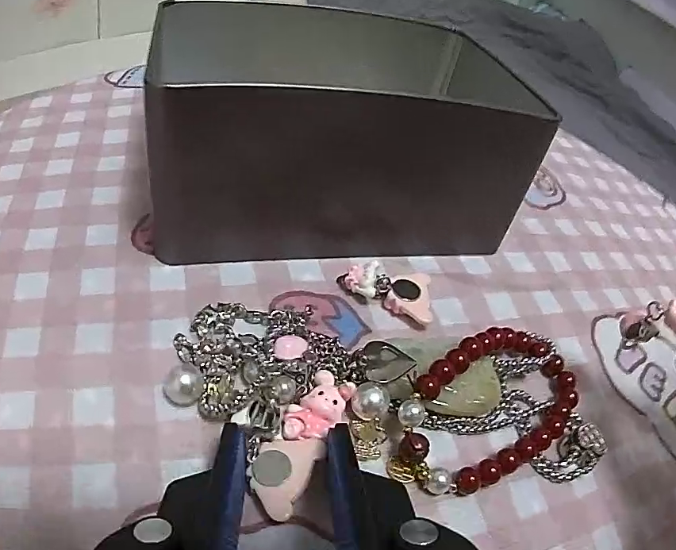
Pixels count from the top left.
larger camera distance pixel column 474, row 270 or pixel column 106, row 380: Pixel column 474, row 270.
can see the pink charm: Yes.
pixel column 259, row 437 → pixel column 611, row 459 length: 119 mm.
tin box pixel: column 332, row 162
